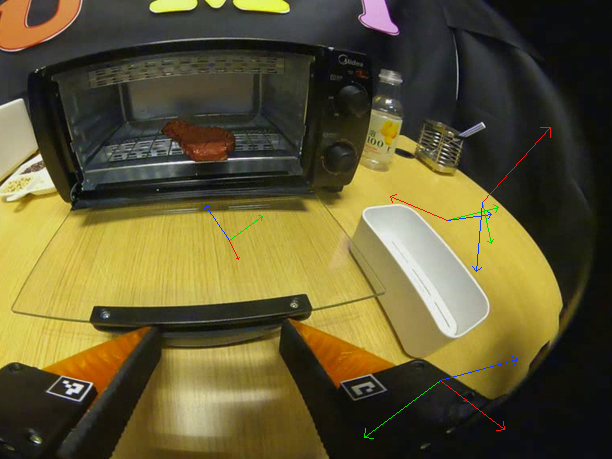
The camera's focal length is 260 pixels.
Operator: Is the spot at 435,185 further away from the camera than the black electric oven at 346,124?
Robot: Yes
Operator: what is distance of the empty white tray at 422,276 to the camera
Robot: Approximately 21.5 centimeters
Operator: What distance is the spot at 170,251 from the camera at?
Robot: Approximately 19.7 centimeters
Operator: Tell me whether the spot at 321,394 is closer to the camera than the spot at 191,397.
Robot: Yes
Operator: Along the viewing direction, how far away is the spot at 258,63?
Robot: Approximately 21.5 centimeters
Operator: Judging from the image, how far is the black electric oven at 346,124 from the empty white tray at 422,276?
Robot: Approximately 17.5 centimeters
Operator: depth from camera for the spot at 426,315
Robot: Approximately 14.0 centimeters
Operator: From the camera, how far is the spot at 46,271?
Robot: Approximately 13.7 centimeters
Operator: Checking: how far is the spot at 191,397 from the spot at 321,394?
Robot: Approximately 8.8 centimeters
